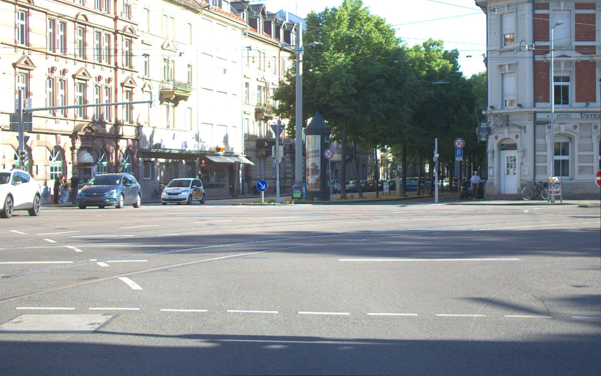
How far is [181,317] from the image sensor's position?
10402mm

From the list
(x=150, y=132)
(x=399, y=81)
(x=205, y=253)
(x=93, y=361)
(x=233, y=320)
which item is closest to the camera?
(x=93, y=361)

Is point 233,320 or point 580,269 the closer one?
point 233,320

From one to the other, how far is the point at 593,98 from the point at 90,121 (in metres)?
31.2

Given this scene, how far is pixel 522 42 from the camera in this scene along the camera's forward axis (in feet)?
211

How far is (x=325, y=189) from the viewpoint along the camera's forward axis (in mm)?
64974

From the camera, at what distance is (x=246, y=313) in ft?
35.5

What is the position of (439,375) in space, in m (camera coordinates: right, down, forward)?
(1.03, 1.39, 7.86)

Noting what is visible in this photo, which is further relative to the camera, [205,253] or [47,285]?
[205,253]

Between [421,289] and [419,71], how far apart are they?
56.8 meters

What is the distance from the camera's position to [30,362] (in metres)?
7.99

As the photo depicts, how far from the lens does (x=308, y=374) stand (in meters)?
7.82

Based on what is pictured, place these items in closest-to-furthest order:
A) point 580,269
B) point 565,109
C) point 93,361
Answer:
point 93,361, point 580,269, point 565,109

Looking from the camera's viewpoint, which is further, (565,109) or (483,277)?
(565,109)

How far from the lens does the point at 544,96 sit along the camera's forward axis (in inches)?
2264

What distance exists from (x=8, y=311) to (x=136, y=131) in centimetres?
6446

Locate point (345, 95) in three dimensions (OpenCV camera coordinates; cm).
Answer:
(295, -557, 6749)

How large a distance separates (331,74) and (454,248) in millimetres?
48940

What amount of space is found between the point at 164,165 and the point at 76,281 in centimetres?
6607

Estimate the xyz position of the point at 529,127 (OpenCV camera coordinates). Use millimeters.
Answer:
(12471, -3050, 57809)

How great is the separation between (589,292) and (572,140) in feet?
152

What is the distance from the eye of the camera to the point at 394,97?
6895 centimetres

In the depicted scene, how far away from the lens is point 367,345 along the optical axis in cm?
906
